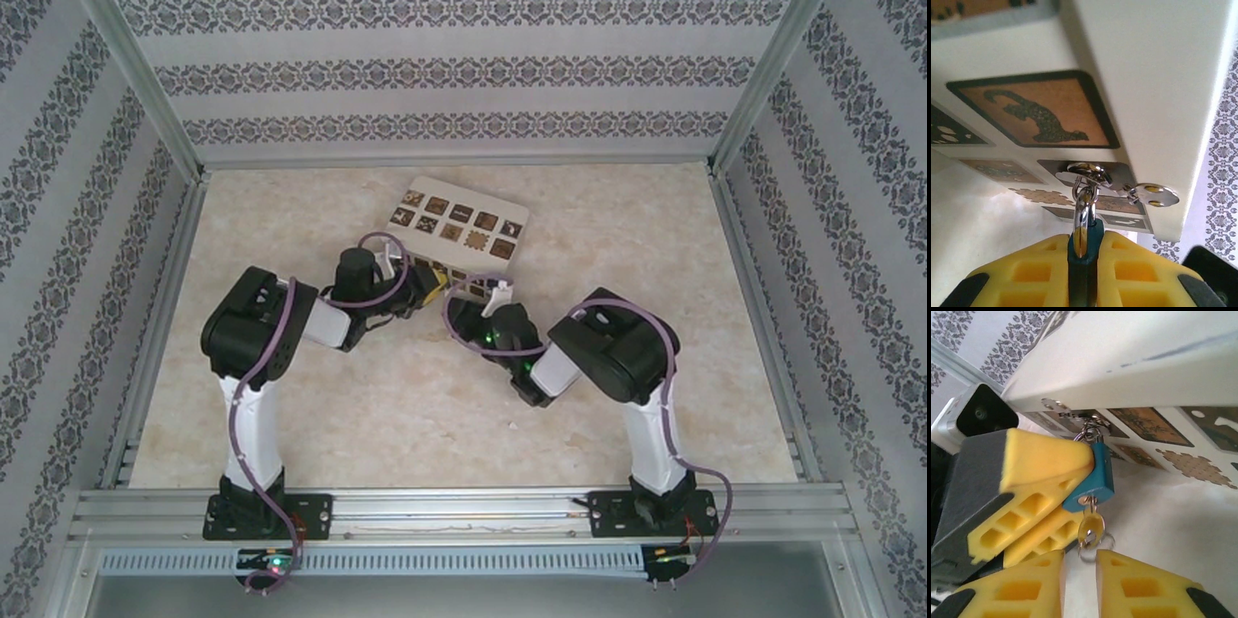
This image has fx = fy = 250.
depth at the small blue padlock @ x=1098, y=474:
10 centimetres
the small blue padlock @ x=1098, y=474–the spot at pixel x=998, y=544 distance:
5 centimetres
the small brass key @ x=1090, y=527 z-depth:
11 centimetres
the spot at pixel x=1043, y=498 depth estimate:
10 centimetres
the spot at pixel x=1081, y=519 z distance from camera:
12 centimetres
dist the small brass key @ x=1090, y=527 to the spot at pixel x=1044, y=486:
3 centimetres
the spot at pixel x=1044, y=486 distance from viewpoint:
10 centimetres
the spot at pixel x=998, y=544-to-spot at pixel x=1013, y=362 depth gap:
51 centimetres
